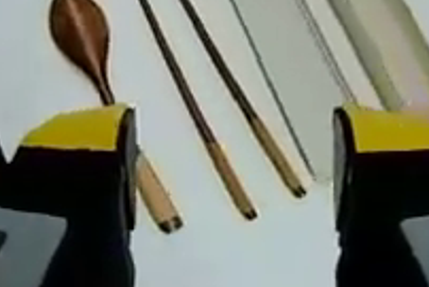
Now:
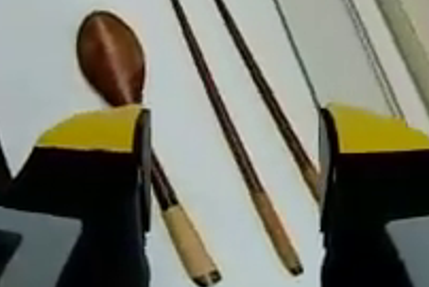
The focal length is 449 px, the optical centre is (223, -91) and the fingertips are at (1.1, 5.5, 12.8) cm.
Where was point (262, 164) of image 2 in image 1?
[214, 118]
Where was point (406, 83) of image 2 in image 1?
[347, 52]
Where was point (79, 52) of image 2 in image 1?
[52, 25]
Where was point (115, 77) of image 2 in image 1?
[84, 46]
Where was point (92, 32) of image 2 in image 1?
[62, 9]
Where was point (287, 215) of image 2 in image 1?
[239, 164]
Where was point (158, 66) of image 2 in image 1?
[120, 35]
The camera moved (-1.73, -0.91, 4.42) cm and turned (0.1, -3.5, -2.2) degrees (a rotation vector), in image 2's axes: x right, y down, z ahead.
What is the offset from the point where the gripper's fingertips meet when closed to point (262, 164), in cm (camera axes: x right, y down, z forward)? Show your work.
Same point in image 1: (214, 118)
Lens distortion: too large to triangulate
Depth by eye ≈ 23.9 cm
Right of the camera ≈ 2.4 cm
Down from the camera ≈ 15.4 cm
Offset = (right, down, depth) − fingertips = (2.4, 15.4, 23.9) − (1.1, 5.5, 12.8) = (1.3, 9.9, 11.1) cm
Between the fingers? no
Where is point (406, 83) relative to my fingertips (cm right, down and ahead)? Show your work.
Same point in image 1: (347, 52)
Lens distortion: too large to triangulate
Depth by eye ≈ 28.3 cm
Right of the camera ≈ 13.0 cm
Down from the camera ≈ 12.4 cm
Offset = (right, down, depth) − fingertips = (13.0, 12.4, 28.3) − (1.1, 5.5, 12.8) = (11.9, 6.9, 15.5) cm
Between the fingers? no
